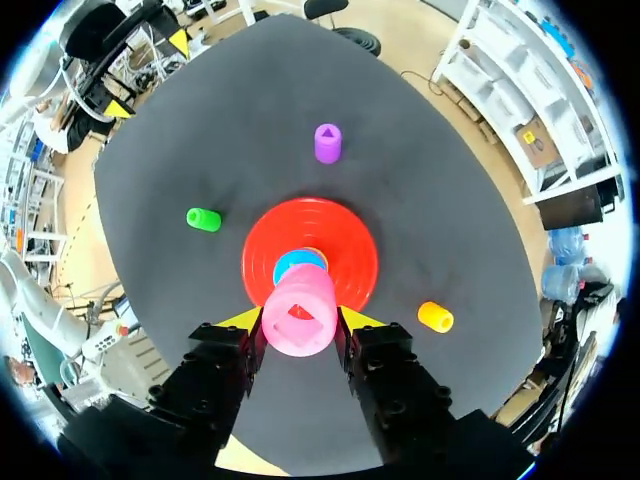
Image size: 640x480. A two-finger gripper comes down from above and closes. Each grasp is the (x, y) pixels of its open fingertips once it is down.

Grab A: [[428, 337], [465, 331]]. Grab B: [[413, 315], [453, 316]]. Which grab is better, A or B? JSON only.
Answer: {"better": "B", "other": "misses"}

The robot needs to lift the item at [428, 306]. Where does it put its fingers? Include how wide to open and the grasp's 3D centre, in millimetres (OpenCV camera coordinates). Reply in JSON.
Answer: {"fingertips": [[422, 331], [443, 299]], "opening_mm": 50, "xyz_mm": [164, 108, 226]}

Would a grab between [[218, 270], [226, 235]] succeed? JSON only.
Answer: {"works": false, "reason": "misses"}

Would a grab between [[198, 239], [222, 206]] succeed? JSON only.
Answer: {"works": true}

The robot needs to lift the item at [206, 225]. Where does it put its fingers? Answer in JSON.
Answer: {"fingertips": [[203, 236], [211, 203]]}

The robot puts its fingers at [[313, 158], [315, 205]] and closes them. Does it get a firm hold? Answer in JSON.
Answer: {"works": false, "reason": "finger_hits_object"}

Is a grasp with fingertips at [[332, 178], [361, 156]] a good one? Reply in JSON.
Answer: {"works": false, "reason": "misses"}

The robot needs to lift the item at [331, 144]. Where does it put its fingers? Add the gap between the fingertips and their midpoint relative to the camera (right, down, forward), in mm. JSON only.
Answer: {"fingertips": [[308, 147], [348, 147]], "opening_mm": 53, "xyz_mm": [26, -112, 257]}

